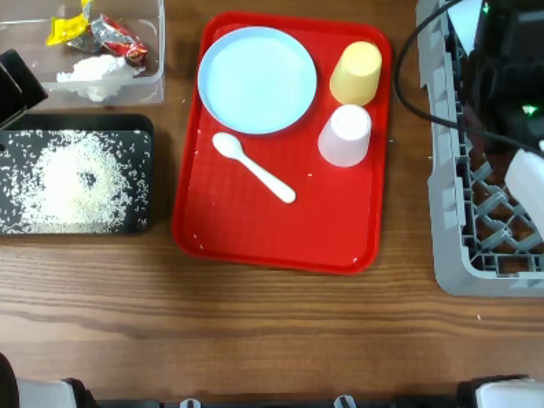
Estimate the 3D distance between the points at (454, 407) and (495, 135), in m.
0.344
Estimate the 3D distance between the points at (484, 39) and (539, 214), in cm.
16.9
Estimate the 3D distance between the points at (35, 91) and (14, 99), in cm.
2.8
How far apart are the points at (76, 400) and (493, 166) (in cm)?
49.5
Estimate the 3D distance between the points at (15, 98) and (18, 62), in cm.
4.9
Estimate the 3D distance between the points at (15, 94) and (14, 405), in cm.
34.9
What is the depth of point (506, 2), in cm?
53.7
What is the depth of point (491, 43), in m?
0.563
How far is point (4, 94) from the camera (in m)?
0.683
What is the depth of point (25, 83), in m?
0.703
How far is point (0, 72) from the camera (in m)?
0.681
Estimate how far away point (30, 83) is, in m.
0.704
